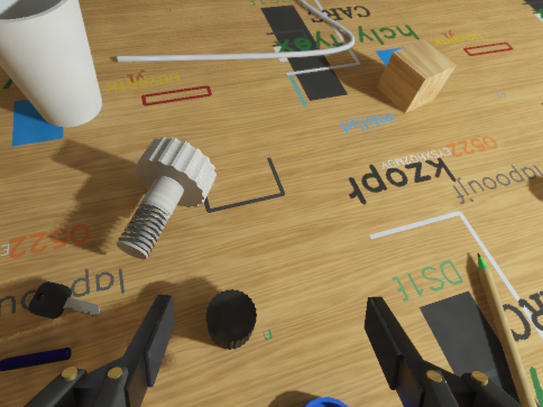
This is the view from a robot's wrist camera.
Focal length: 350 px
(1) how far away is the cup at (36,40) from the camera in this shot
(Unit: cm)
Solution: Approximately 19.5 cm.
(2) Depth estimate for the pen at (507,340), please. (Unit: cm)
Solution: Roughly 21.4 cm.
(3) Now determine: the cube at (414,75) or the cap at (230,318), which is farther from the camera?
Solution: Probably the cube.
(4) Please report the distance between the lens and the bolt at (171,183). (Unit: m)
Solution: I'd estimate 0.210 m.
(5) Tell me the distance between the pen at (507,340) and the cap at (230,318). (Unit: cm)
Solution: It's about 16.5 cm.
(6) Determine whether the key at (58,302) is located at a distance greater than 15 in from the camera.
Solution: No
